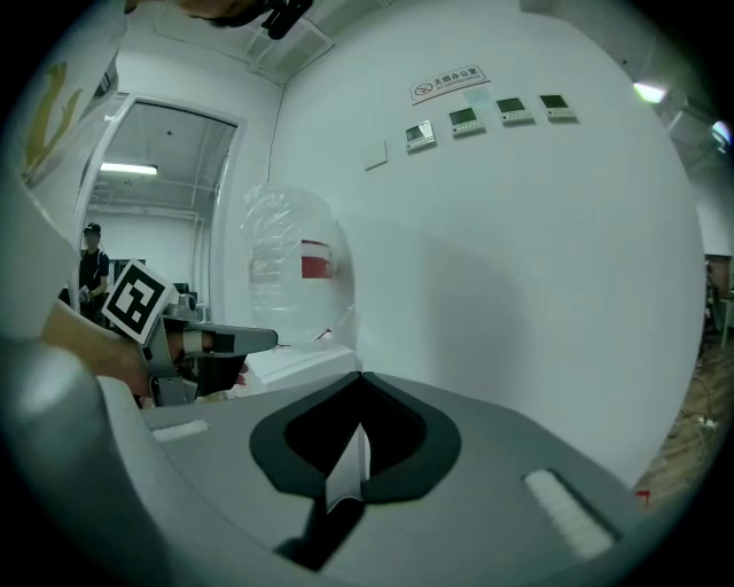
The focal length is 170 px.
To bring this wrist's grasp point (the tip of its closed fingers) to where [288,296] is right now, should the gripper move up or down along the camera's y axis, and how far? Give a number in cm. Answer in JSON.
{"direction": "up", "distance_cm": 3.6}

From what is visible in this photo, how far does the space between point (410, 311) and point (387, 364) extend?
6.88 inches

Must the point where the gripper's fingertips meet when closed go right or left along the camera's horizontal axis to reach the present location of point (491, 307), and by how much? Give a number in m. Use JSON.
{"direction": "right", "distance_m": 0.276}

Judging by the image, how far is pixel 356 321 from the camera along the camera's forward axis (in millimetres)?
547

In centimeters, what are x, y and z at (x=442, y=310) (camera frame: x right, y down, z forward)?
(18.0, 4.9, 38.9)

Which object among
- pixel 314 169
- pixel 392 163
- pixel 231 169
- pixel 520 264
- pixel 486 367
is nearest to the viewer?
pixel 520 264

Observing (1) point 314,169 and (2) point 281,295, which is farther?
(1) point 314,169

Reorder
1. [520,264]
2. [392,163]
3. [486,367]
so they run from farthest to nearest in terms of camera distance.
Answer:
[392,163], [486,367], [520,264]

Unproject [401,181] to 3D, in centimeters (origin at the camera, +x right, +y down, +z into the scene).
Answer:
(10.1, -30.3, 43.5)

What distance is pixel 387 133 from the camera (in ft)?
1.48

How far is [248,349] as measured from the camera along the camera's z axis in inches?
5.92

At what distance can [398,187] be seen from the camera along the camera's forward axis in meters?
0.44

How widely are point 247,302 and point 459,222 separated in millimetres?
1242

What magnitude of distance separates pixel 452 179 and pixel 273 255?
1.569 feet

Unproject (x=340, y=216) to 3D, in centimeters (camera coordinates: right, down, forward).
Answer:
(-9.1, -25.8, 57.8)

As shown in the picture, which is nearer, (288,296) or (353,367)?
(288,296)

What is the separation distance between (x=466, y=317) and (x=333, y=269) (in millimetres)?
383

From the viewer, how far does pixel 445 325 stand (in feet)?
1.26

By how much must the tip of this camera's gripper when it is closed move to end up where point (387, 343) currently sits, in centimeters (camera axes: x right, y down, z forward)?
(6.7, 10.2, 37.4)

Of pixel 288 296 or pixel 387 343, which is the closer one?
pixel 288 296

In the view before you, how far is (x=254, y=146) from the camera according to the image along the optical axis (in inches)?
39.45

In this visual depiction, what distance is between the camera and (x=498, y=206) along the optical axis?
301 mm

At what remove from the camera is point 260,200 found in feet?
1.29

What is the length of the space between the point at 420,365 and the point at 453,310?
0.553ft

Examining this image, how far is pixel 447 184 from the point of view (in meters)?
0.36

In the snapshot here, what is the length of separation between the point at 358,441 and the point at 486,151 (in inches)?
38.32

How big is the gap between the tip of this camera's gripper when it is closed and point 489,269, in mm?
359
